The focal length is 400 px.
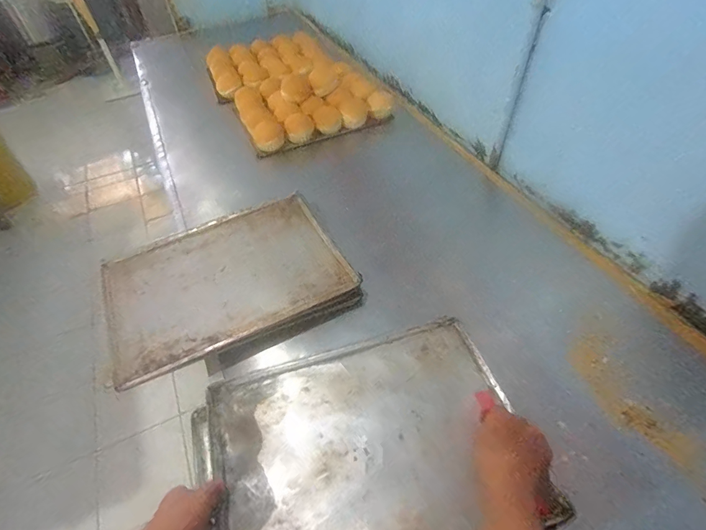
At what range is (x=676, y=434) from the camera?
604mm

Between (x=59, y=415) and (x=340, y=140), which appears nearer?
(x=340, y=140)

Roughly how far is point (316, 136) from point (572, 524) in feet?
3.470

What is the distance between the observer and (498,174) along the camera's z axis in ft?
3.455

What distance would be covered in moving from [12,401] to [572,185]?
219.1 cm

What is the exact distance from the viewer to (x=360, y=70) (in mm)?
1344

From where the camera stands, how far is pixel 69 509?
1471 mm

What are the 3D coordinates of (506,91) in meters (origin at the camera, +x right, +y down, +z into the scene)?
(0.366, -0.415, 0.965)

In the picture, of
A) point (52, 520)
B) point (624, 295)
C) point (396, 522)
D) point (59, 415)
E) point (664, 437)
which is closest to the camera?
point (396, 522)

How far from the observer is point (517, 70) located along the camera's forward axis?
0.920 meters

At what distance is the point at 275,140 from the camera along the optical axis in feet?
3.817

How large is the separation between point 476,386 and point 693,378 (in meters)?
0.357

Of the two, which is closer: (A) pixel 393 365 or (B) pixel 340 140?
(A) pixel 393 365

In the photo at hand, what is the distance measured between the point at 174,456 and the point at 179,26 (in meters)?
1.972

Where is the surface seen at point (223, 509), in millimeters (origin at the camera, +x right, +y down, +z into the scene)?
(-180, 337, 539)

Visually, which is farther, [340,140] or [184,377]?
[184,377]

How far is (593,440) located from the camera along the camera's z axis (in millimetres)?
600

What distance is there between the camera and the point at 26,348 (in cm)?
187.0

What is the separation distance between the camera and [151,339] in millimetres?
694

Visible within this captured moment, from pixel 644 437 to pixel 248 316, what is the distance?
2.124ft

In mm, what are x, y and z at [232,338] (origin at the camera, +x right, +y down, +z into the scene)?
(-213, 129, 686)

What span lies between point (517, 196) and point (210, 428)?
0.860 m

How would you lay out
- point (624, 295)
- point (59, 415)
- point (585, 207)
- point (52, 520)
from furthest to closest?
point (59, 415) > point (52, 520) > point (585, 207) > point (624, 295)
